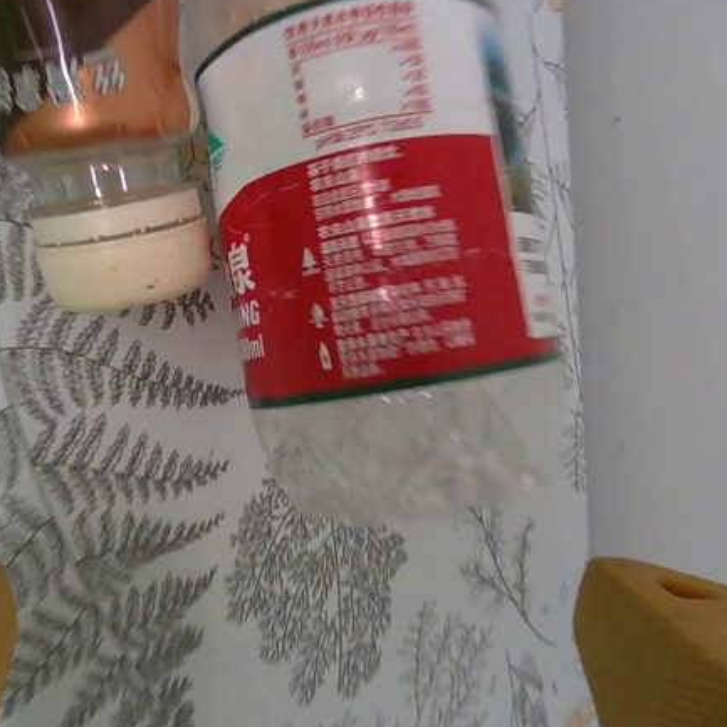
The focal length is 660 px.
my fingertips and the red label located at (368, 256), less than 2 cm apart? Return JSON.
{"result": false}
